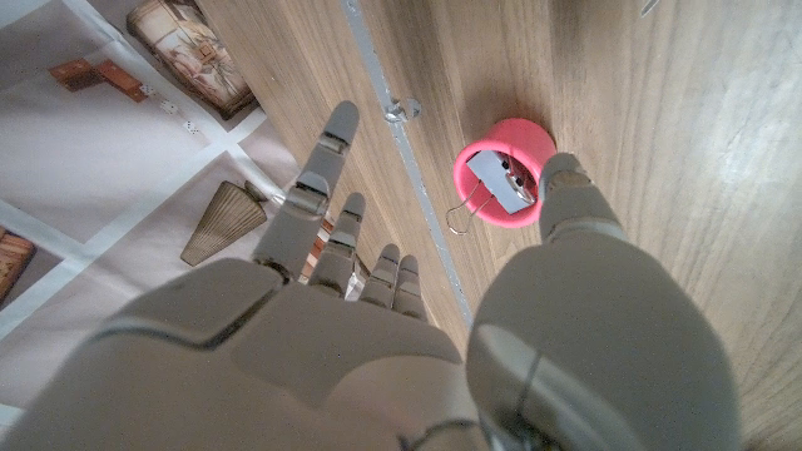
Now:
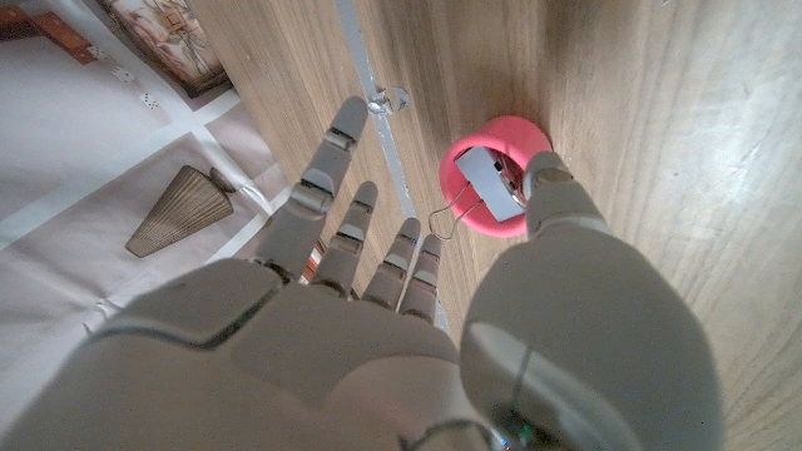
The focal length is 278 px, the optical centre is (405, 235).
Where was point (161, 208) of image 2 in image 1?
[206, 221]
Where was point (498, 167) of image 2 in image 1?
[505, 166]
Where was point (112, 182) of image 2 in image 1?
[166, 201]
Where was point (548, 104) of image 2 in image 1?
[548, 106]
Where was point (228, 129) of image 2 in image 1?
[258, 145]
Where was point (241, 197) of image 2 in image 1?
[273, 205]
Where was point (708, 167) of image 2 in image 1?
[698, 152]
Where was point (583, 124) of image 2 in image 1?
[581, 121]
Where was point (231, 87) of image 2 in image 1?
[257, 105]
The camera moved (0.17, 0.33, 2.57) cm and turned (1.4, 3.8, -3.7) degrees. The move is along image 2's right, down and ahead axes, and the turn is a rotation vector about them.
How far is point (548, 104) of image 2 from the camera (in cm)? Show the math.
In image 1: (548, 106)
Lens distortion: small, but non-square pixels can throw off triangulation
Depth ~ 16.5 cm
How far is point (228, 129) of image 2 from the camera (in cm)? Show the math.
In image 1: (258, 145)
Lens distortion: small, but non-square pixels can throw off triangulation
Depth ~ 39.2 cm
